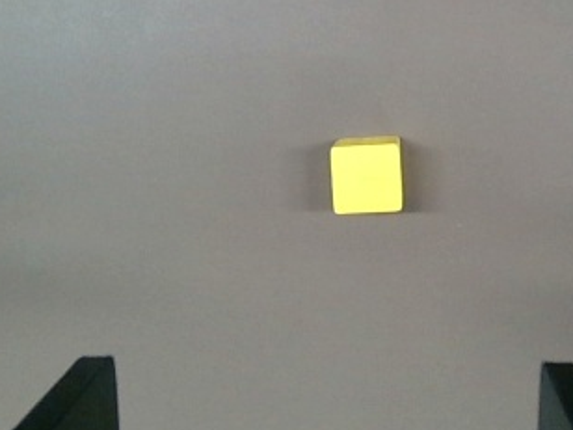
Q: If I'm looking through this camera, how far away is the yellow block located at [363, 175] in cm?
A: Roughly 51.9 centimeters
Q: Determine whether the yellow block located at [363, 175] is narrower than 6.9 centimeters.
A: Yes
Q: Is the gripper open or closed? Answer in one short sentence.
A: The gripper is open.
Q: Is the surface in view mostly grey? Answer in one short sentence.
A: Yes, the surface is mostly grey.
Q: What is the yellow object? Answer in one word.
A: Block
